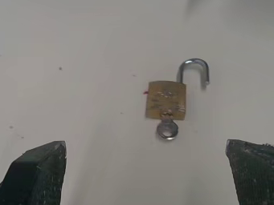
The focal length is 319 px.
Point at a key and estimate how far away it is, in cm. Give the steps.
Location: (165, 128)
Edges: (156, 129), (178, 129)
Apparent size = 178 - 156 = 22 px
True size ≈ 1.2 cm
Depth = focal length * true size / apparent size = 319 * 1.2 / 22 = 17.4 cm
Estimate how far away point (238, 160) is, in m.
0.096
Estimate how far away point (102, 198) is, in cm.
16.9
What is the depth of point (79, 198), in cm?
17.1
